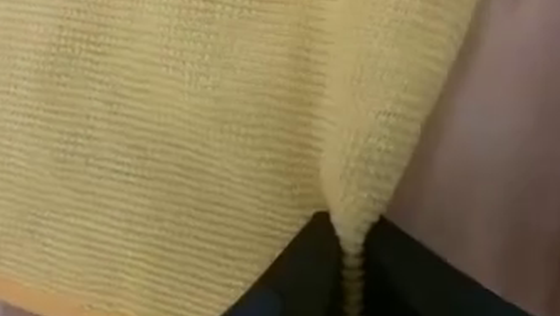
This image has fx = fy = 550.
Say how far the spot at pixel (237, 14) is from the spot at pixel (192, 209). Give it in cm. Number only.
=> 4.2
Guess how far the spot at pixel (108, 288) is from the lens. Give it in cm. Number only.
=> 12.4
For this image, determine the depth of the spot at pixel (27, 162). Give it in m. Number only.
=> 0.126
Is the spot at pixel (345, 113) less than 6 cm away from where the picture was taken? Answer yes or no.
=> no
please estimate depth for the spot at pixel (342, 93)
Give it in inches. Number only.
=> 4.0
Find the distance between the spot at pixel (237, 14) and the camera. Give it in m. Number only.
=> 0.108
